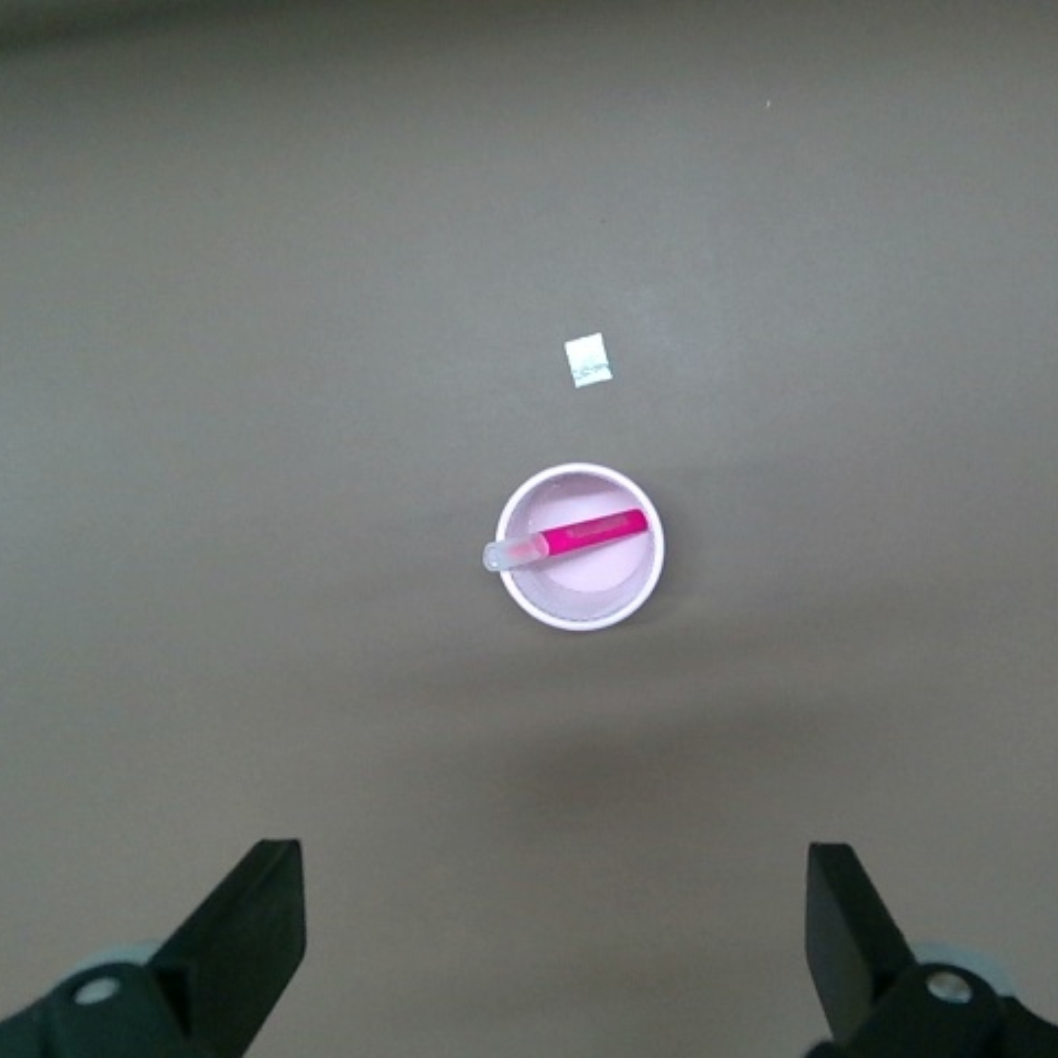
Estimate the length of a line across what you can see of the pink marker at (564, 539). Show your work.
True size ≈ 10.0 cm
Edges: (483, 560), (645, 520)
Apparent size = sqrt((645 - 483)^2 + (560 - 520)^2) = 167 px
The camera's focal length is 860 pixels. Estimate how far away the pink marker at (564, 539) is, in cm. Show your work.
Distance from the camera = focal length * true size / apparent size = 860 * 10.0 / 167 = 51.5 cm
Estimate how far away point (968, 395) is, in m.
0.533
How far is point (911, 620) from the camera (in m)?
0.551
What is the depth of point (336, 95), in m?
0.521
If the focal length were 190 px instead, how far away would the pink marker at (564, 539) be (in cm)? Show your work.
Distance from the camera = focal length * true size / apparent size = 190 * 10.0 / 167 = 11.4 cm
